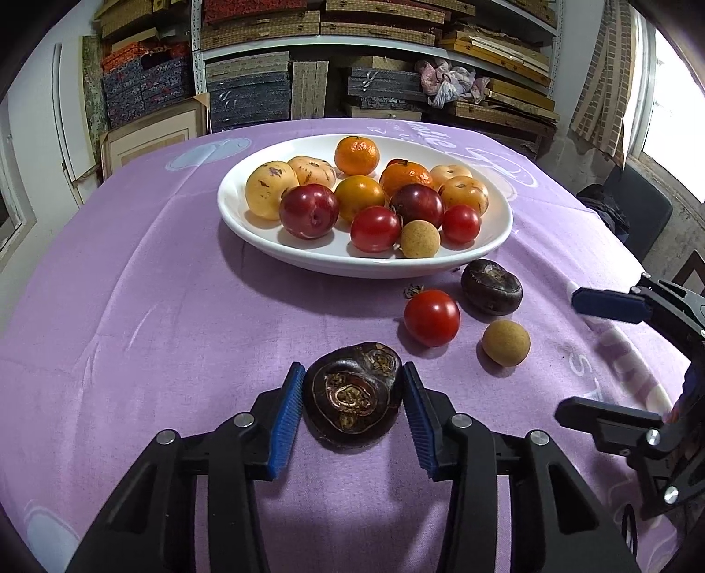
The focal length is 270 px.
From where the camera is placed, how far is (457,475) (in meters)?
0.060

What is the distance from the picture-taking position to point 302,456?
106mm

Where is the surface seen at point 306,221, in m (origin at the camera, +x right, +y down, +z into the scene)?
(-0.031, -0.050, 0.168)

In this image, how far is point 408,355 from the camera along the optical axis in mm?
144

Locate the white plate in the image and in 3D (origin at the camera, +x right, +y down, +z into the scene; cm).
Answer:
(273, 247), at (-4.3, -2.8, 14.0)

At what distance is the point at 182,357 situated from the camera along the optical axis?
0.132 metres

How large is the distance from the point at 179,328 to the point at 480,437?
0.553 feet

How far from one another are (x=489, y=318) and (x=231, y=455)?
0.164 m

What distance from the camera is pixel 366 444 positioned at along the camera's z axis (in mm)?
105

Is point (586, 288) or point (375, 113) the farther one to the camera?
point (375, 113)

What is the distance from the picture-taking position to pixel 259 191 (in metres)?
0.176

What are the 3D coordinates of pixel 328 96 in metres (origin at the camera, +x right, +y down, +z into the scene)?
(-0.127, -1.019, 1.080)

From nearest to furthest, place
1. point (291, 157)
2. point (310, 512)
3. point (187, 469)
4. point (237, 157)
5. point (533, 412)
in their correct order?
point (187, 469), point (310, 512), point (533, 412), point (291, 157), point (237, 157)

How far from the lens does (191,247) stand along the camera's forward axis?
198 millimetres

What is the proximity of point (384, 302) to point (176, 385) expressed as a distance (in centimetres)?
13.4

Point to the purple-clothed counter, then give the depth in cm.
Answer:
[146, 318], 14.8 cm

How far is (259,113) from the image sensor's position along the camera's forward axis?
100.4 cm

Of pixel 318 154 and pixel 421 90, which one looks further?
pixel 421 90

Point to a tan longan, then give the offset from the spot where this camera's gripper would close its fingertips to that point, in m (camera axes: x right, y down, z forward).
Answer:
(506, 343), offset (0.081, -0.011, -0.004)

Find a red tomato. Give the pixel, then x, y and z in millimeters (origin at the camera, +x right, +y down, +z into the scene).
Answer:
(432, 318), at (40, 10, 134)

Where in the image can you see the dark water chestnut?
(353, 397)

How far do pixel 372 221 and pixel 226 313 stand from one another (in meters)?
0.108
